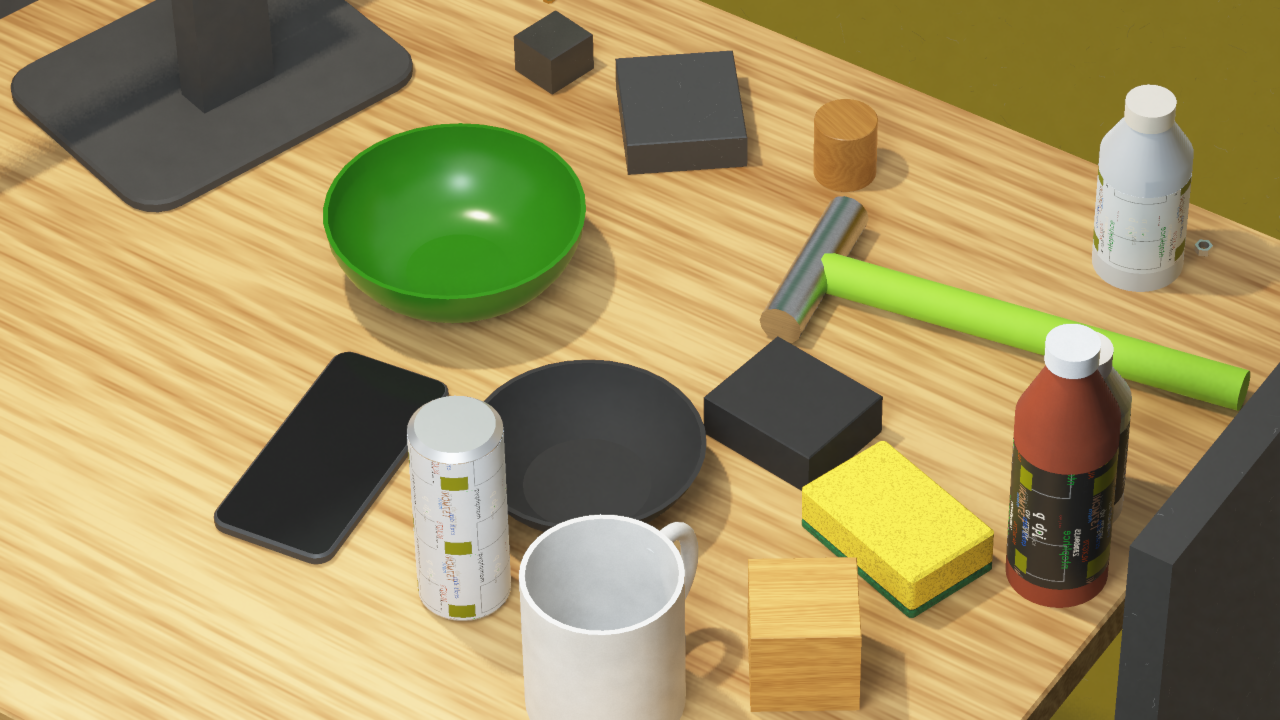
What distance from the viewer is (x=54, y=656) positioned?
2532mm

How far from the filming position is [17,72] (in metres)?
2.888

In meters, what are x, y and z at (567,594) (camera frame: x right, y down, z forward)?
(-0.040, 0.130, 2.500)

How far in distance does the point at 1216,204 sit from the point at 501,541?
1.771 metres

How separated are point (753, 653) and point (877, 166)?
0.467 meters

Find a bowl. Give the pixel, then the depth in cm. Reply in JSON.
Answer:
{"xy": [596, 442], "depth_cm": 264.4}

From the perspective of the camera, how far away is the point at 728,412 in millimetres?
2624

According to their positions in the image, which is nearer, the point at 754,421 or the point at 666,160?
the point at 754,421

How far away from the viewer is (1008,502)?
260.9 centimetres

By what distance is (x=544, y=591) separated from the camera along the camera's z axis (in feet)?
8.147

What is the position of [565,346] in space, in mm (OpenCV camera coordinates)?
(-45, -8, 2709)

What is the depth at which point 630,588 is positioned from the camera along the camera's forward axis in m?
2.500

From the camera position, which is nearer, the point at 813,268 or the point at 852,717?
the point at 852,717

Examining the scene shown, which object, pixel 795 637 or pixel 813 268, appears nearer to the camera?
pixel 795 637

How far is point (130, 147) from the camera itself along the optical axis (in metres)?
2.831

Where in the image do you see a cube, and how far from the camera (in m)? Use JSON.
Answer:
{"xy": [804, 634], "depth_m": 2.454}

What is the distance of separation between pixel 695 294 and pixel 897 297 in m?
0.126

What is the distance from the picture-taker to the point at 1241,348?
8.857ft

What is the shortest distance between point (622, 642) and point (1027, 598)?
270mm
